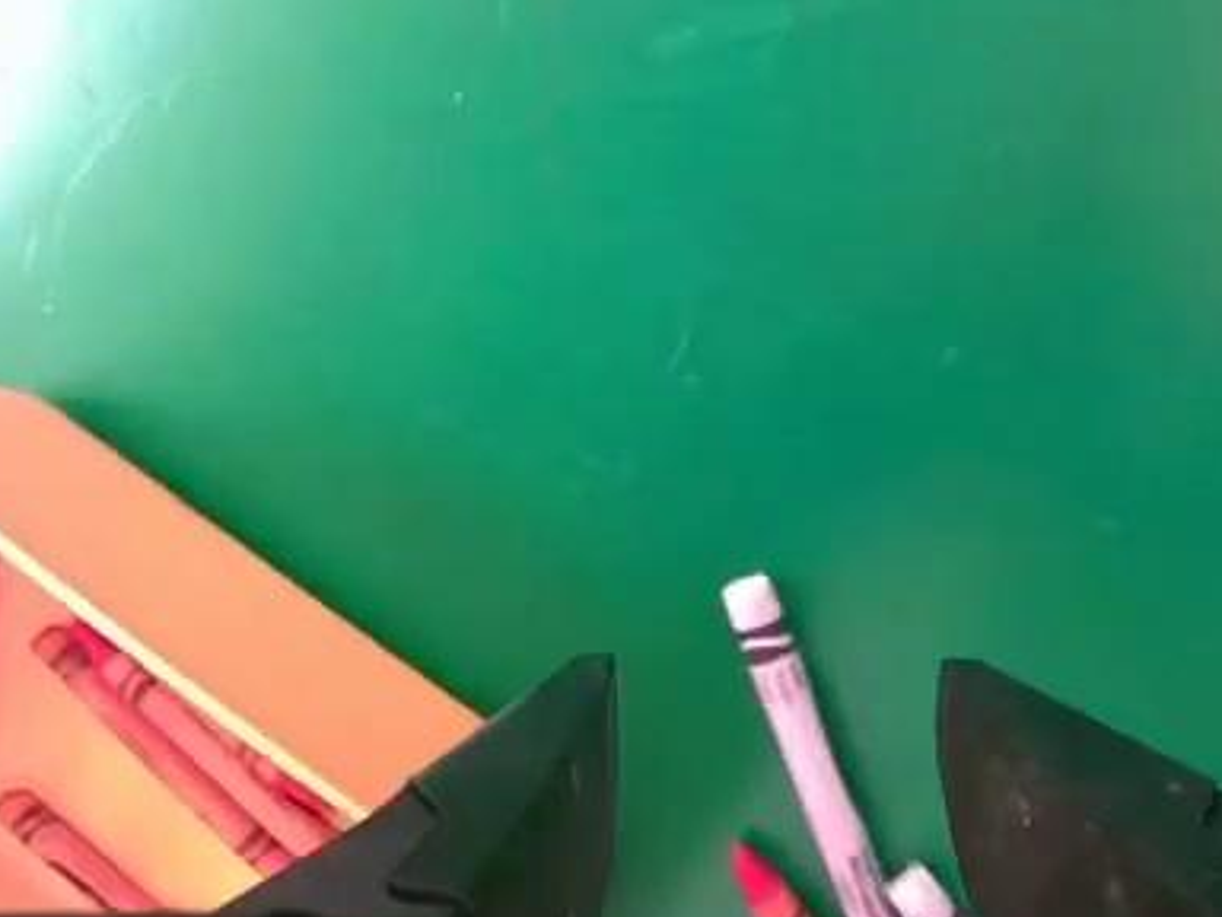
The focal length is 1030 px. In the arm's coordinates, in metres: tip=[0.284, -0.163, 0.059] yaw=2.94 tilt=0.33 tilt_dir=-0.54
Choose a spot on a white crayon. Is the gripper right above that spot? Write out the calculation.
White crayon: pixel (752, 597)
Going straight down, the gripper lands at: (873, 543)
Offset right in the picture ≈ -0.020 m
Offset up in the picture ≈ -0.010 m
Picture right, in the arm's axes = (cos(yaw), sin(yaw)) = (cos(2.94), sin(2.94)) = (-0.980, 0.200)
Picture up, in the arm's axes = (-sin(yaw), cos(yaw)) = (-0.200, -0.980)
Move = offset right · picture right + offset up · picture up = -0.020 · (-0.980, 0.200) + (-0.010) · (-0.200, -0.980) = (0.022, 0.006) m
Goal = tip + move = (0.284, -0.163) + (0.022, 0.006) = (0.306, -0.157) m
Distance to move = √(0.022² + 0.006²) = 0.023 m
Lined up (within 0.02 m)? 0.023 ≥ 0.02, so no
